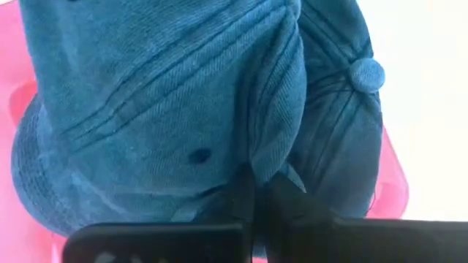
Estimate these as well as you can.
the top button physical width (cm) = 1.6
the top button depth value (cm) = 10.8
